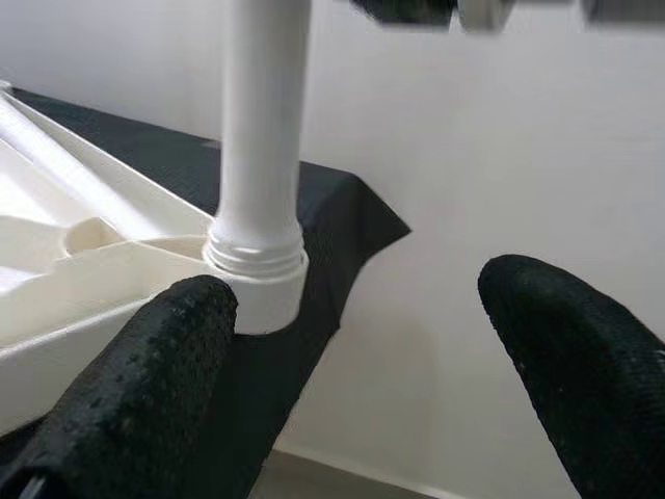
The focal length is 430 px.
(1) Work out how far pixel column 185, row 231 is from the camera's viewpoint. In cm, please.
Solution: Pixel column 185, row 231 has a depth from the camera of 26 centimeters.
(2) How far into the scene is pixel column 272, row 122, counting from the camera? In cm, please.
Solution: In this image, the depth of pixel column 272, row 122 is roughly 20 centimeters.
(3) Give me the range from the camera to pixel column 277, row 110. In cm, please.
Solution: Along the camera's viewing axis, pixel column 277, row 110 is 20 centimeters out.
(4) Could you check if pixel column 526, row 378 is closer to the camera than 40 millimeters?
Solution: No
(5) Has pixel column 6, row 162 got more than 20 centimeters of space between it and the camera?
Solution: Yes
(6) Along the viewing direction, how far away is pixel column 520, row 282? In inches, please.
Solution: Relative to the camera, pixel column 520, row 282 sits at a depth of 3 inches.
